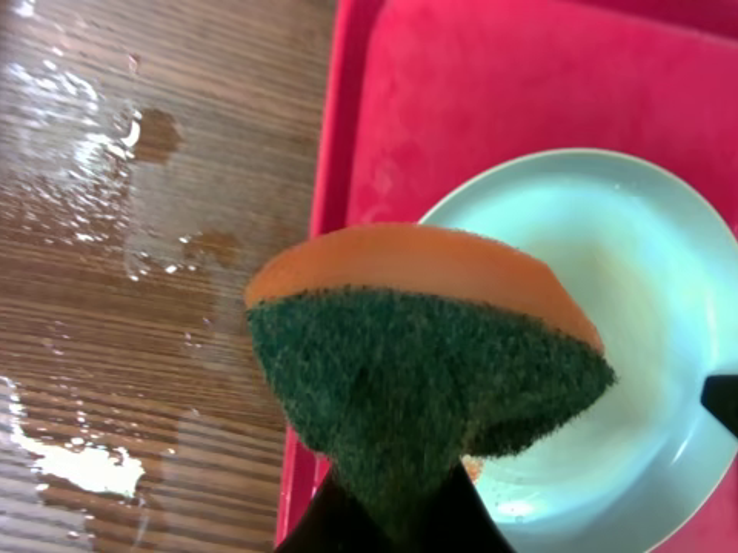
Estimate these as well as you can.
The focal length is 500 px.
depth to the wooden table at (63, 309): 0.196 m
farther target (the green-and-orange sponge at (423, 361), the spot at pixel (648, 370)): the spot at pixel (648, 370)
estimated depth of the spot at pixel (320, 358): 0.075 m
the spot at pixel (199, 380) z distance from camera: 0.205 m
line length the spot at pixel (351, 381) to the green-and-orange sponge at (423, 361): 0.011 m
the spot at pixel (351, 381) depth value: 0.074 m
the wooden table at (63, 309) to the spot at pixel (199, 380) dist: 0.056 m
